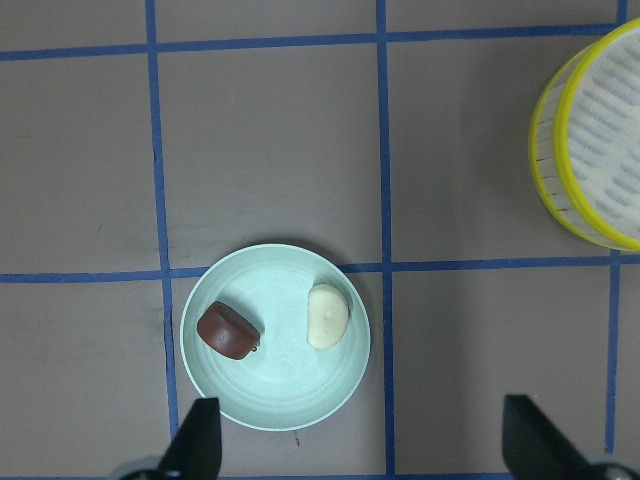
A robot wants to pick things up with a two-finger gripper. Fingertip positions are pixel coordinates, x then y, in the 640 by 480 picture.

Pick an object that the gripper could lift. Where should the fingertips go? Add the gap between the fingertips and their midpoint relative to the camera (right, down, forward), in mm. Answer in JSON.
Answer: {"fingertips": [[205, 303], [254, 353]], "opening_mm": 75, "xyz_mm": [-102, 96, 499]}

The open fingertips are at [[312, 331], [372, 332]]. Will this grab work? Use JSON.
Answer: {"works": false, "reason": "finger_hits_object"}

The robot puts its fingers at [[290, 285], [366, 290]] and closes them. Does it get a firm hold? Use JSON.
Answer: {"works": false, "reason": "blocked"}

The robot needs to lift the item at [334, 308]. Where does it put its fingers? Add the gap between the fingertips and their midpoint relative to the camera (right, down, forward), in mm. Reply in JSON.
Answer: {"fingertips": [[299, 311], [358, 313]], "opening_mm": 62, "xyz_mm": [5, 79, 495]}

